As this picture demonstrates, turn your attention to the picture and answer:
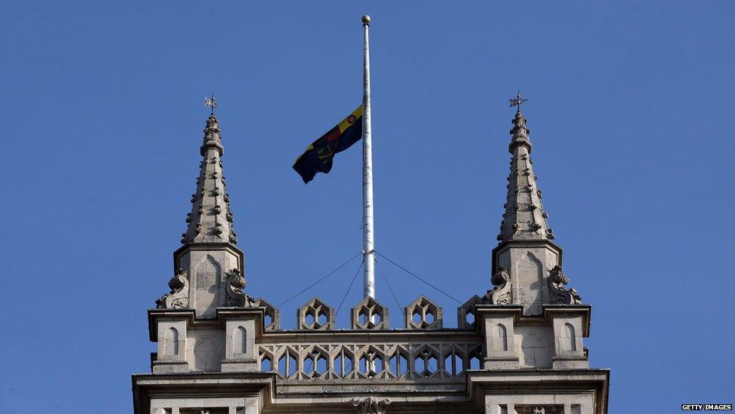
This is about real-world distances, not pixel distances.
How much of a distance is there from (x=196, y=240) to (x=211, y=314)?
4.96 feet

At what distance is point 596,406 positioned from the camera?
126ft

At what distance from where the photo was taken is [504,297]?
39812 millimetres

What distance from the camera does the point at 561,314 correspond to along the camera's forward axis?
39438mm

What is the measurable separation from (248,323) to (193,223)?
253cm

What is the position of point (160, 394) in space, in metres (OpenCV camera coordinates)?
(-3.19, 2.88, 38.34)

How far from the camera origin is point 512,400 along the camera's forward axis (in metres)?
38.4

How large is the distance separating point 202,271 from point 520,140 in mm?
6204

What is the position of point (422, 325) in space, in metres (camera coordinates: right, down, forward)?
(0.87, 1.89, 39.94)

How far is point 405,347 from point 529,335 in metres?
1.96

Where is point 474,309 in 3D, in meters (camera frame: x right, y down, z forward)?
(1.71, 1.64, 39.94)

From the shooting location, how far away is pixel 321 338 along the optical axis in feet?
130

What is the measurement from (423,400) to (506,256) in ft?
10.2

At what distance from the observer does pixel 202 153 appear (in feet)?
140

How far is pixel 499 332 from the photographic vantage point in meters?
39.3

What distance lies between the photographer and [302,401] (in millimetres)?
38656

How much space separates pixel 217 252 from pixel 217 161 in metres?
2.44

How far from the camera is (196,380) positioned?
38.4 meters
